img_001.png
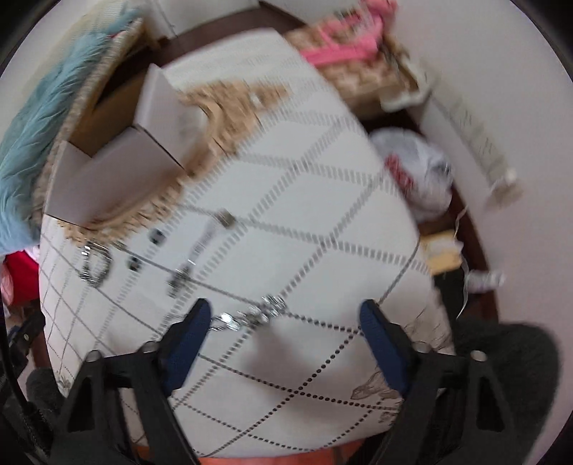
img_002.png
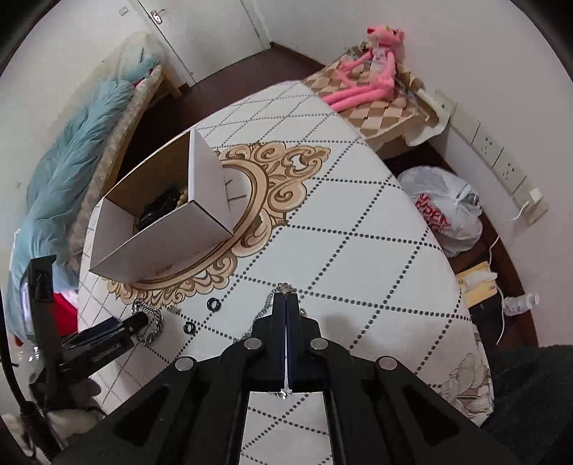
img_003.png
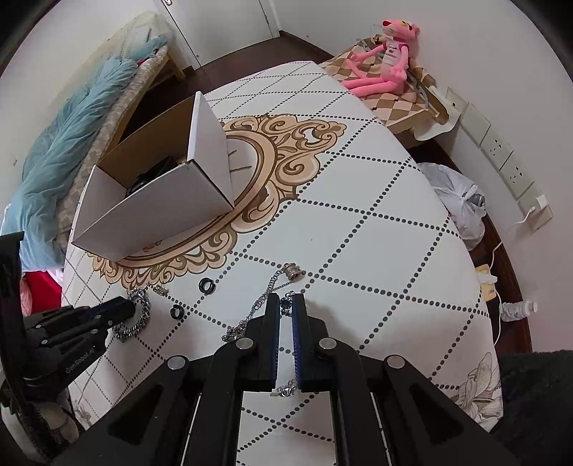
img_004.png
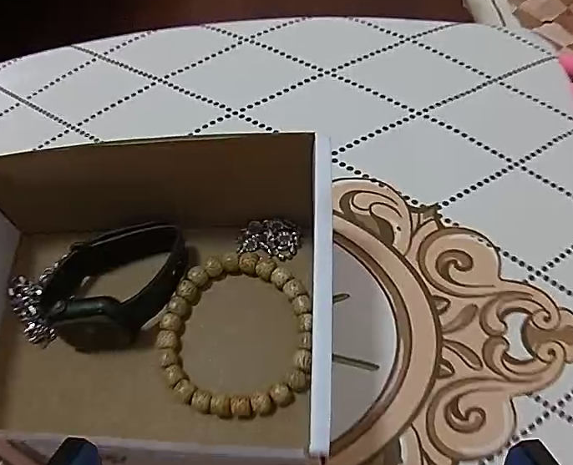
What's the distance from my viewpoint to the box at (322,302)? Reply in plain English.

The box at (322,302) sits 161 millimetres from the camera.

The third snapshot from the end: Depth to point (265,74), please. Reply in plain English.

Along the camera's viewing axis, point (265,74) is 1307 millimetres out.

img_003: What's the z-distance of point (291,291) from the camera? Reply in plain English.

Point (291,291) sits 156 millimetres from the camera.

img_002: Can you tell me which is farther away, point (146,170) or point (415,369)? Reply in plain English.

As for point (146,170) and point (415,369), the farther away is point (146,170).

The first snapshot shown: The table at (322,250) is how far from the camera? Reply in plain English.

Seen from the camera, the table at (322,250) lies at a depth of 157 millimetres.

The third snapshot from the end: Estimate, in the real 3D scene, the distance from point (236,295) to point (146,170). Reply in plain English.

As the crow flies, point (236,295) to point (146,170) is 202 millimetres.

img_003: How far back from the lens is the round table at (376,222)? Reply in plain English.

The distance from the camera to the round table at (376,222) is 158 millimetres.

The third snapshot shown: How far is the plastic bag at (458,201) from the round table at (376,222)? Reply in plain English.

A straight line from the plastic bag at (458,201) to the round table at (376,222) would be 423 millimetres long.

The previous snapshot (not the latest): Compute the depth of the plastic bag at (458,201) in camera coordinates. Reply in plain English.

The distance from the camera to the plastic bag at (458,201) comes out to 395 millimetres.

